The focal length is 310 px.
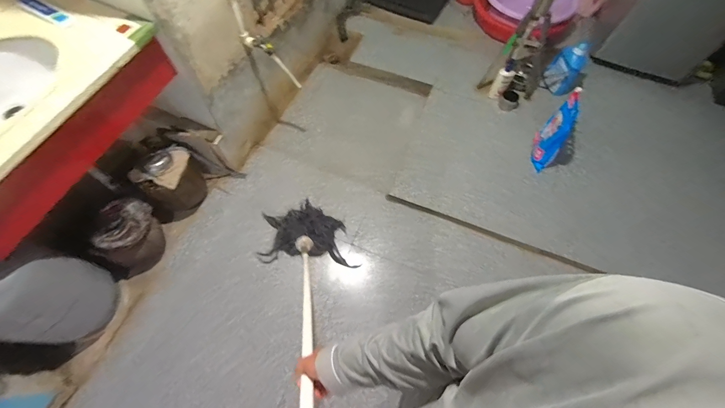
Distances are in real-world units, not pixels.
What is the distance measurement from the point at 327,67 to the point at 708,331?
2.245m

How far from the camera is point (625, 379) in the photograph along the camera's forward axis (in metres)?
0.181

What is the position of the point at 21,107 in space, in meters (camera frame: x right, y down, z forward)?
(-1.133, -0.320, 1.025)

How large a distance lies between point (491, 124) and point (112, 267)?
6.731 ft

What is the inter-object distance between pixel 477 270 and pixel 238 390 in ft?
3.871

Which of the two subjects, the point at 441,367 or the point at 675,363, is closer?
the point at 675,363

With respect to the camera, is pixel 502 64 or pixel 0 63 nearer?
pixel 0 63

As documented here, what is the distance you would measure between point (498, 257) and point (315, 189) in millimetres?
984

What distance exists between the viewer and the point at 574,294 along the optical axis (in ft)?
0.757

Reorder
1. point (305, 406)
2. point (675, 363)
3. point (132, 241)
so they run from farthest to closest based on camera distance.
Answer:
point (132, 241) → point (305, 406) → point (675, 363)

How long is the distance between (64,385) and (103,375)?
12.2 centimetres

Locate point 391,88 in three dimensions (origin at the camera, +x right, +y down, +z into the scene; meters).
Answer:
(0.190, -0.757, 2.025)

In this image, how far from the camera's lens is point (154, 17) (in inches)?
37.31

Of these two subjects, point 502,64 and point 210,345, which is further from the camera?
point 502,64

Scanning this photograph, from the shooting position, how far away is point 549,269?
1476 mm

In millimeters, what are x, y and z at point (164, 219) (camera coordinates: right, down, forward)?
(-1008, 78, 1573)

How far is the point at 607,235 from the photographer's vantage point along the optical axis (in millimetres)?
1704

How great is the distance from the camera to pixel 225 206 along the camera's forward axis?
1581mm

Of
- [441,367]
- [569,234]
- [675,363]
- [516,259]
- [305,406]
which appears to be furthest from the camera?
[569,234]

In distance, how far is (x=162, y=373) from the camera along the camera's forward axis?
1295 mm

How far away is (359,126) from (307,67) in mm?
541

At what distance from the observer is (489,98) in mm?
1853

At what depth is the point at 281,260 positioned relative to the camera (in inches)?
58.17
